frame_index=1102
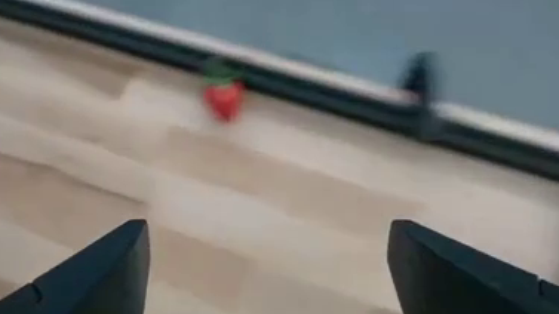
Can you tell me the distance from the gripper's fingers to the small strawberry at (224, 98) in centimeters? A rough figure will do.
30

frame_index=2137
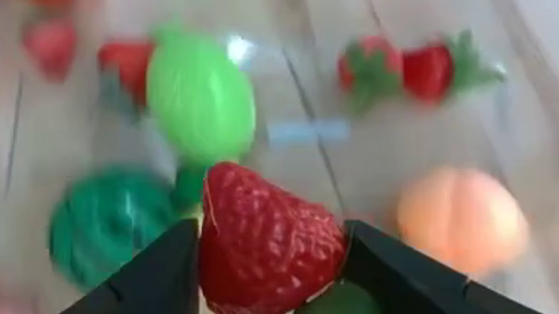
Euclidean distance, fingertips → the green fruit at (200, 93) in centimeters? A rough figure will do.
13

